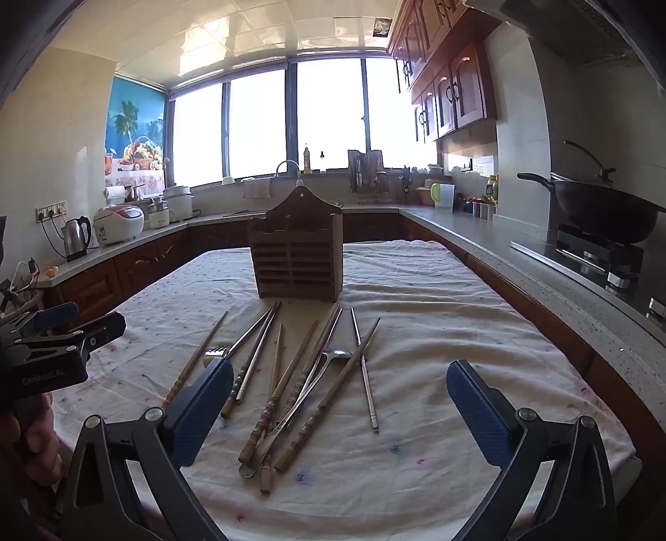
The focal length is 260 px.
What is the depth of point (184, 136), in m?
1.93
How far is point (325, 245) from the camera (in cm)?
38.3
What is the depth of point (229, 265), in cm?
64.1
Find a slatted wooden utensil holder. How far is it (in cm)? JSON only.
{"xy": [298, 256], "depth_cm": 39.8}
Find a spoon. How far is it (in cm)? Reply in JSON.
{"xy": [338, 355], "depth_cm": 27.0}
